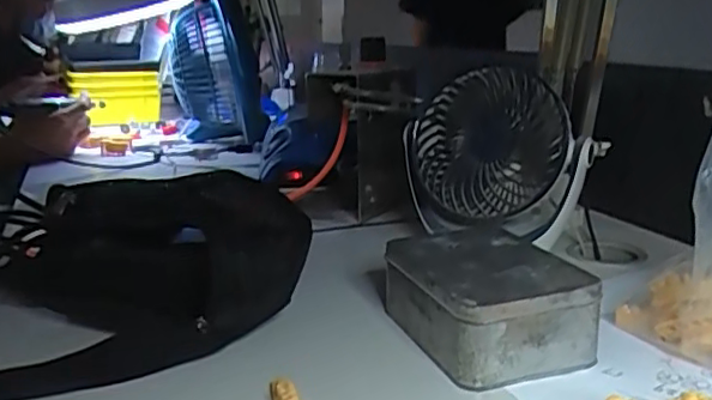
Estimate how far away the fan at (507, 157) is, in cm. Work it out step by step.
Endpoints: (403, 147), (611, 147)
Real size ≈ 17.2 cm
Apparent size = 611 - 403 = 208 px
Focal length ≈ 690 px
Depth = focal length · real size / apparent size = 690 · 17.2 / 208 = 57.1 cm
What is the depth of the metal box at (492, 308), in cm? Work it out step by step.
Endpoints: (384, 302), (601, 302)
Real size ≈ 13.6 cm
Apparent size = 601 - 384 = 217 px
Depth = focal length · real size / apparent size = 690 · 13.6 / 217 = 43.2 cm
